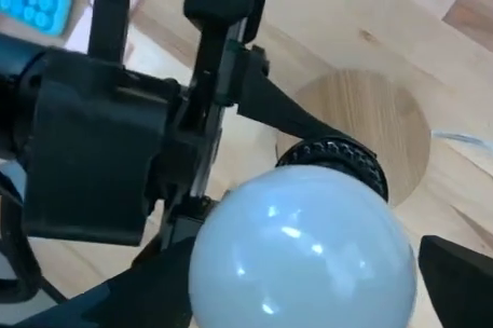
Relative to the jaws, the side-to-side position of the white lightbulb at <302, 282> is 0.3 inches left.
